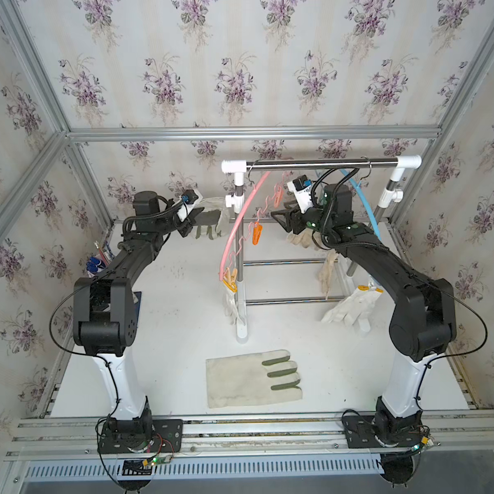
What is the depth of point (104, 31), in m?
0.777
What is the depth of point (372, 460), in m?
0.724
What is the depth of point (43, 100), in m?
0.853
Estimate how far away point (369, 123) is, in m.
0.984
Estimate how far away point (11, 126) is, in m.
0.765
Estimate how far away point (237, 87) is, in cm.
90.1
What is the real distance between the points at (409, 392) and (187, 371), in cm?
62.5
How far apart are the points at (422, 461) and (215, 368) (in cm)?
55.0
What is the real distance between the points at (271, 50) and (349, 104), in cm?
29.2
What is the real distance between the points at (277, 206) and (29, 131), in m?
0.716
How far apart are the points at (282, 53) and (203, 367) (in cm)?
90.8
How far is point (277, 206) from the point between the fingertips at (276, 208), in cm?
1.9
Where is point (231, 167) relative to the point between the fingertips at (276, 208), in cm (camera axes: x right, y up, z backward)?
-12.4, 5.8, 23.1
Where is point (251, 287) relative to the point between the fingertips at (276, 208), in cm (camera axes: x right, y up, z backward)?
-7.2, -24.6, -12.3
